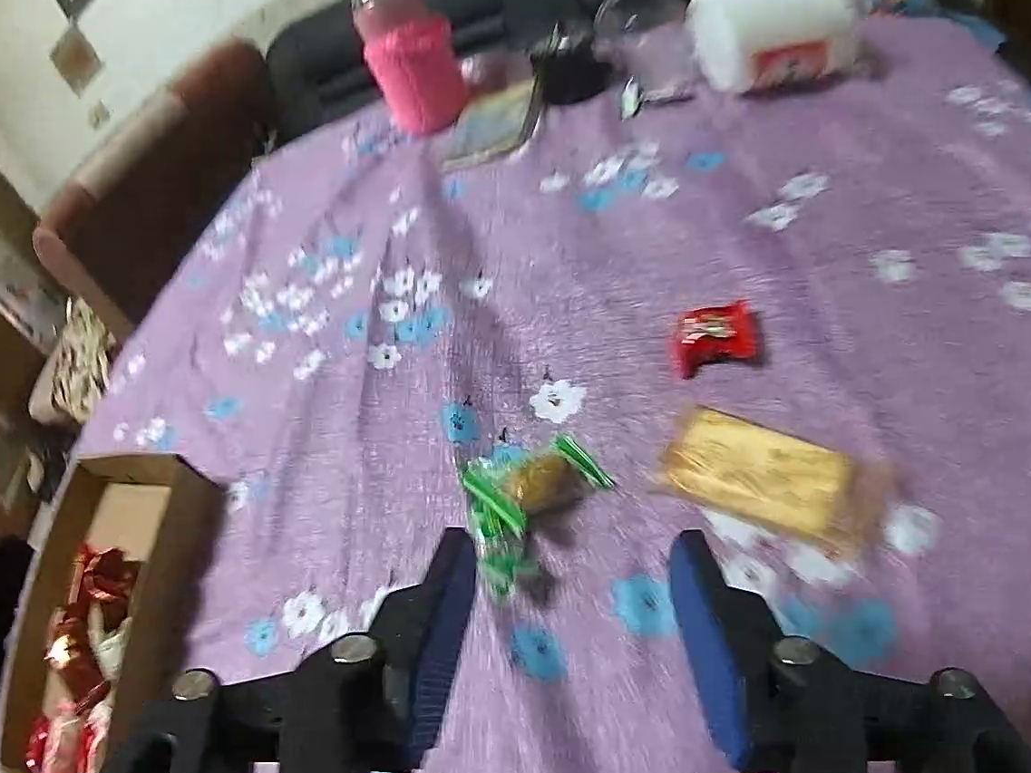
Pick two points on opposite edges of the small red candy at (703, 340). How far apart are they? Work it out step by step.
True span ≈ 3.9 cm
Edge pixels: (673, 349), (756, 326)
Span in pixels = √((756 - 673)² + (349 - 326)²) = 86 px
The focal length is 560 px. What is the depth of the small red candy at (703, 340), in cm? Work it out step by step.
Depth = focal length × true span / span in pixels = 560 × 3.9 / 86 = 25.4 cm
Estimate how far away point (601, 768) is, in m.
0.163
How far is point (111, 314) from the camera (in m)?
1.101
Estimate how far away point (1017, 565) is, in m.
0.149
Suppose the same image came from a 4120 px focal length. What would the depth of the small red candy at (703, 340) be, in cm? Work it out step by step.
Depth = focal length × true span / span in pixels = 4120 × 3.9 / 86 = 186.8 cm
